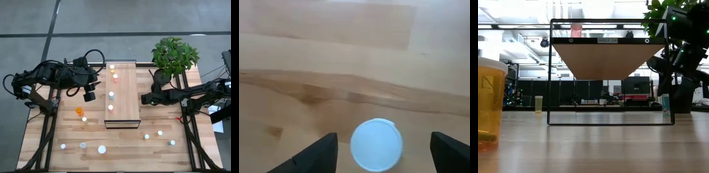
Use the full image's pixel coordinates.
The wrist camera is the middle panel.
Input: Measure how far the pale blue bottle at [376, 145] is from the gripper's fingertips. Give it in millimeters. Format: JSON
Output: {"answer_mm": 10}
